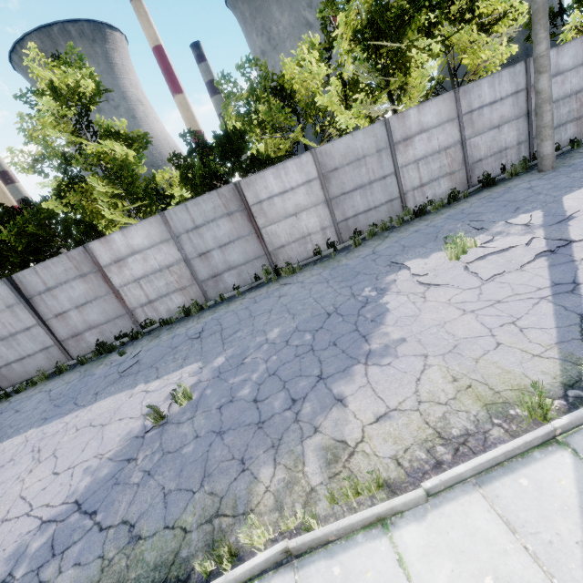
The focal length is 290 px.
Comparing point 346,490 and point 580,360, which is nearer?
point 346,490

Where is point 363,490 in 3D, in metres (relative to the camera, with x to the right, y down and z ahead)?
(0.80, 2.21, 3.24)

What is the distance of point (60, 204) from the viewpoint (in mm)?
12867

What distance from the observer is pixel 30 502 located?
520 centimetres

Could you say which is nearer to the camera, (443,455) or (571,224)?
(443,455)

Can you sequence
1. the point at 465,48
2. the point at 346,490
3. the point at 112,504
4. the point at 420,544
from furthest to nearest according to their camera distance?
the point at 465,48, the point at 112,504, the point at 346,490, the point at 420,544

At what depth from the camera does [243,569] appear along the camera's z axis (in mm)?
2936

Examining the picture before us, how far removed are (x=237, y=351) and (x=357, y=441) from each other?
4099 millimetres

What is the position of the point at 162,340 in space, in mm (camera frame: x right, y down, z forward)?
(-4370, 1652, 9883)

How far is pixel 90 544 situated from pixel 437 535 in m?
4.48

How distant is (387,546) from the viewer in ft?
9.16

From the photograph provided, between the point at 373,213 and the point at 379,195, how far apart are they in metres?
0.71

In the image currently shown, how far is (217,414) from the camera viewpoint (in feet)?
17.8

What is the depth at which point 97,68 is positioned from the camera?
201 feet

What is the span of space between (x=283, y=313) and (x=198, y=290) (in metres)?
4.79

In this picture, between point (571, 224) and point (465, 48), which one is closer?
point (571, 224)

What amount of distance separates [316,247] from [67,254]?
357 inches

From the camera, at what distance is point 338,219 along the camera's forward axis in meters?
11.4

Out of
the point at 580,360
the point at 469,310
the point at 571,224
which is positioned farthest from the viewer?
the point at 571,224

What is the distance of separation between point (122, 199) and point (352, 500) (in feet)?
38.4

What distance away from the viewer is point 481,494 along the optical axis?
2877 millimetres

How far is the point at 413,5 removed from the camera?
9633 millimetres

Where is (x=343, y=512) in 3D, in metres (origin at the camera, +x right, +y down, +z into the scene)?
(0.57, 2.42, 3.19)
